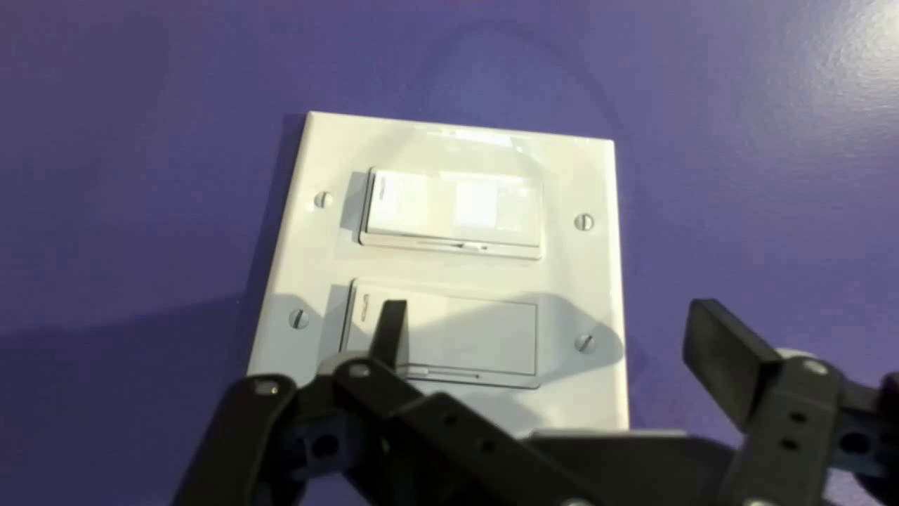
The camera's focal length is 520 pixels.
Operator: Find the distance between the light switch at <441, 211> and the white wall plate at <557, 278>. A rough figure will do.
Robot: about 5 centimeters
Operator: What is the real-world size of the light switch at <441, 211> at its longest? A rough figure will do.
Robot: about 6 centimeters
